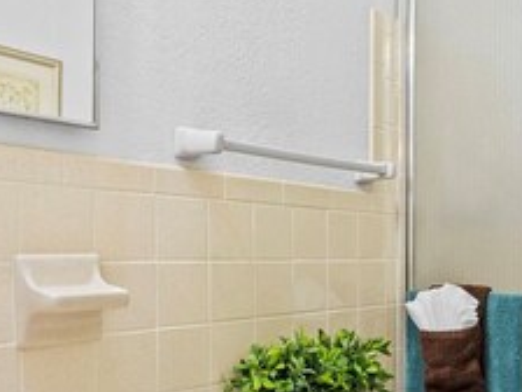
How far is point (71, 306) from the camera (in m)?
0.912
